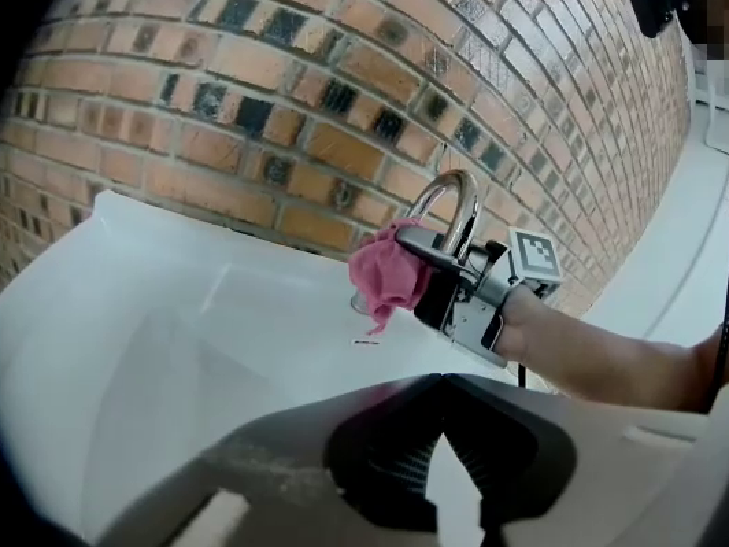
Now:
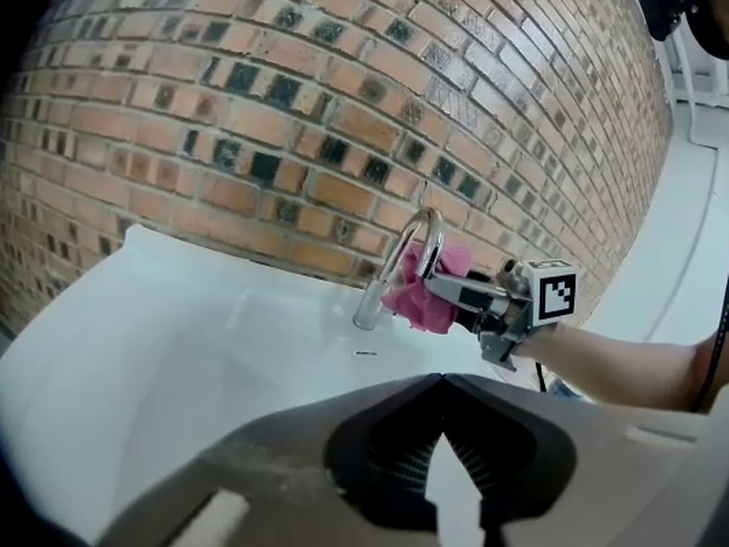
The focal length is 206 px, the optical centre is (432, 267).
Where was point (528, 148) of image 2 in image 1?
[557, 123]
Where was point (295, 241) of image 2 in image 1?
[284, 207]
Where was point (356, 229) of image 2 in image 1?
[360, 195]
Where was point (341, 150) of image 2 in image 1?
[348, 97]
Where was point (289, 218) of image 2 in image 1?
[279, 178]
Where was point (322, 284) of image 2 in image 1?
[316, 260]
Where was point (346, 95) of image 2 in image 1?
[359, 34]
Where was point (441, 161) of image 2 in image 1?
[465, 122]
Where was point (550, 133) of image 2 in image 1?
[579, 111]
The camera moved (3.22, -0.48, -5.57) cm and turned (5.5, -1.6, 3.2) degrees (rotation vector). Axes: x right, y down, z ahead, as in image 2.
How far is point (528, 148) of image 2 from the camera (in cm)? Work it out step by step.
Match in image 1: (557, 123)
Lens distortion: too large to triangulate
Depth by eye ≈ 42.8 cm
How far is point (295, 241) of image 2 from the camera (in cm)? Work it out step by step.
Match in image 1: (284, 207)
Lens distortion: too large to triangulate
Depth by eye ≈ 33.2 cm
